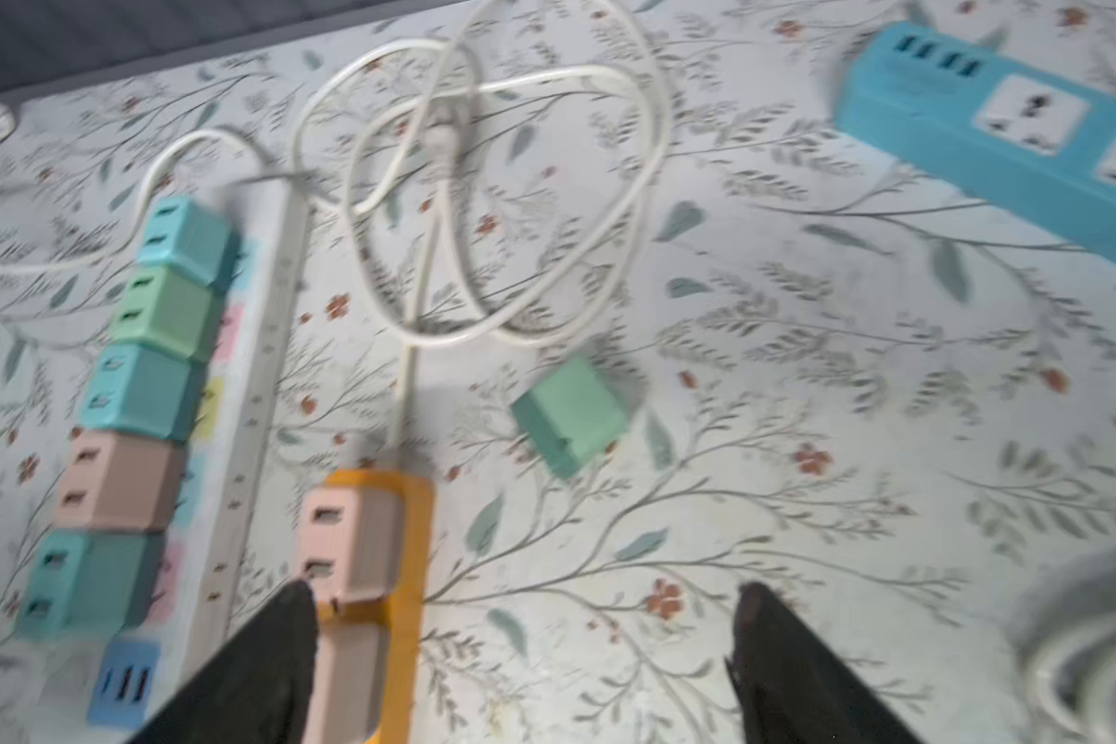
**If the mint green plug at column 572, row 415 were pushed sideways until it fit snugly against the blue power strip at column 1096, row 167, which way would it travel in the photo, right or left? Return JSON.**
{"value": "right"}

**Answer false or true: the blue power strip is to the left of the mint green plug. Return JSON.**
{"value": "false"}

